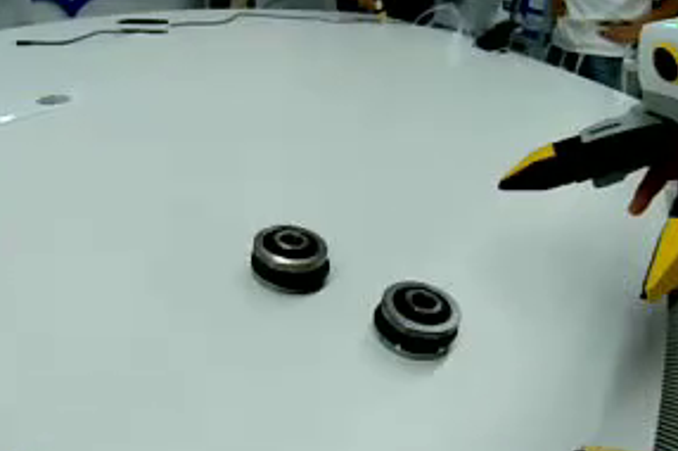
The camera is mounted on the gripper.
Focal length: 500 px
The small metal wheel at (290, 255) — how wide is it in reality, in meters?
Close to 0.041 m.
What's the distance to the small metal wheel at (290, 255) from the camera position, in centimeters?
The depth is 26.8 cm.
